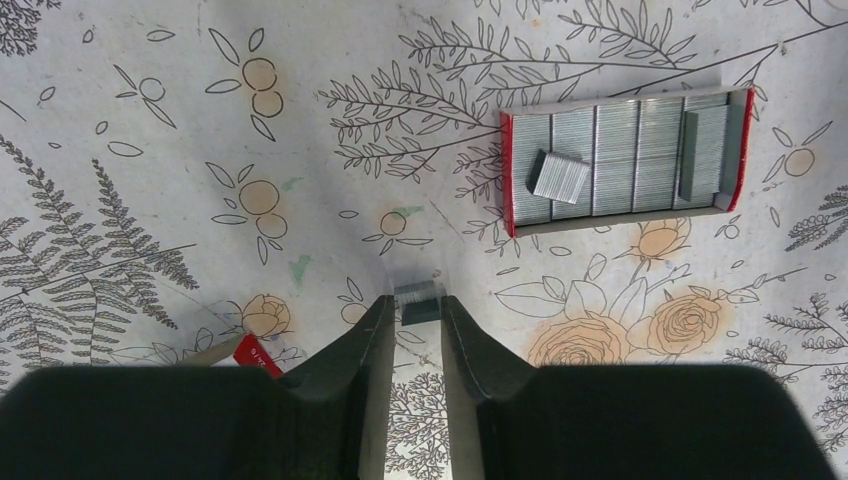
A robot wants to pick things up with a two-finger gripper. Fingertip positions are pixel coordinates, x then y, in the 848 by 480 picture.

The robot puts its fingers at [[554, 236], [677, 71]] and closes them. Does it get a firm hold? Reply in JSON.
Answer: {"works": false, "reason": "slips"}

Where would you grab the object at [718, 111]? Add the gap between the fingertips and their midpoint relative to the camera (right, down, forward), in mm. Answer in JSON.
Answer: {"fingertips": [[607, 246], [617, 55]], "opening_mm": 59, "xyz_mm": [57, -26, 132]}

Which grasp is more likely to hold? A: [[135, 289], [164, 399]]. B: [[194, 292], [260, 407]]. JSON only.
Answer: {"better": "B", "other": "misses"}

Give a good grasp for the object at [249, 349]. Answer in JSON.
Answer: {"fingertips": [[224, 309], [238, 382]]}

